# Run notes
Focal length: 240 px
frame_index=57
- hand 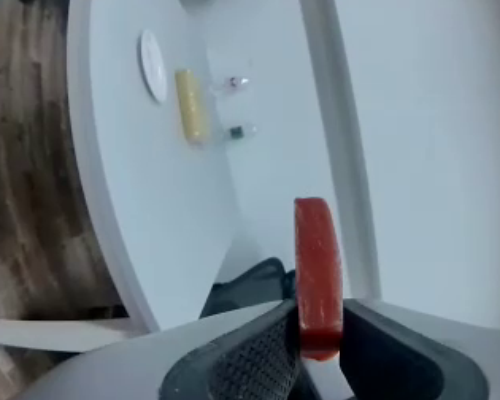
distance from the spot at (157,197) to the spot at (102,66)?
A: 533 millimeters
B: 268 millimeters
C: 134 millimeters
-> B
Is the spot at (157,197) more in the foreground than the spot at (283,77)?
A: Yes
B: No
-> A
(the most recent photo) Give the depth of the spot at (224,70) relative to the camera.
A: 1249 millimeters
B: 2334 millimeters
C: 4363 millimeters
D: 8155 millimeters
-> A
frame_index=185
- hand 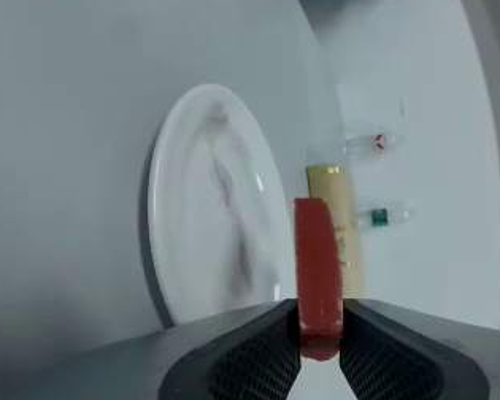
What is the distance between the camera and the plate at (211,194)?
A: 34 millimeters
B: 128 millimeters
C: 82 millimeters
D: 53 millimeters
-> B
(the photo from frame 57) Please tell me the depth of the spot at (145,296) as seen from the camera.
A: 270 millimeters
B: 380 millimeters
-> B
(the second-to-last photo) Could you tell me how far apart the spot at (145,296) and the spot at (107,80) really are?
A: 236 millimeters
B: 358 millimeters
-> B
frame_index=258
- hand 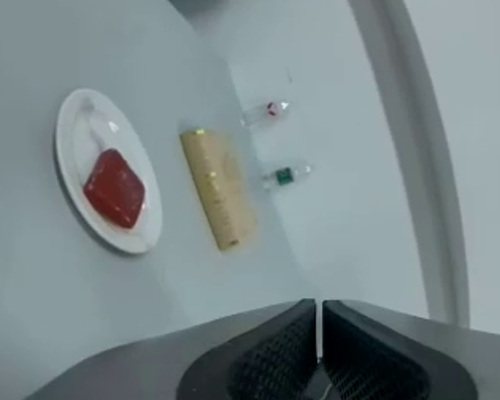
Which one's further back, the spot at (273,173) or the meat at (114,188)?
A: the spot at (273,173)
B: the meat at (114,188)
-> A
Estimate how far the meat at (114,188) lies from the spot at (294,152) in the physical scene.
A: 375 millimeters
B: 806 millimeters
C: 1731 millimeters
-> B
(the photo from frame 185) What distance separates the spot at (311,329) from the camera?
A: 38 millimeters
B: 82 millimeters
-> B
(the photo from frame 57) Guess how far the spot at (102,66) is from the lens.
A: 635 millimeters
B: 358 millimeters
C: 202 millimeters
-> B
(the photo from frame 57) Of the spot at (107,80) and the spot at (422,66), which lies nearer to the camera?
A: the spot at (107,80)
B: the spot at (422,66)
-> A
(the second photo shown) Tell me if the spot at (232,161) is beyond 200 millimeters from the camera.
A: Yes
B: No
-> B
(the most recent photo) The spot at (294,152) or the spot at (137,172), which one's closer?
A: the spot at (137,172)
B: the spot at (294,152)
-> A
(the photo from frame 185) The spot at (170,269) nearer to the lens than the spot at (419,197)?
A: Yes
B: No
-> A
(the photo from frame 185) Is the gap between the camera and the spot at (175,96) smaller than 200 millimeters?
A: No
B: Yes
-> B
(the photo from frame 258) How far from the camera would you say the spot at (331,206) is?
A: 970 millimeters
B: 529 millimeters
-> A
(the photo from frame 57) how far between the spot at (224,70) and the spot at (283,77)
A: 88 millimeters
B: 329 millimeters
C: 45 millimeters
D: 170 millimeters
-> B
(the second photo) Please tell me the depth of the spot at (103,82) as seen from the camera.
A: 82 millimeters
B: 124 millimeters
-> A
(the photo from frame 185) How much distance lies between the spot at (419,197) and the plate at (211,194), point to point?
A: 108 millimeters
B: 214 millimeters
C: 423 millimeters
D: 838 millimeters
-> D
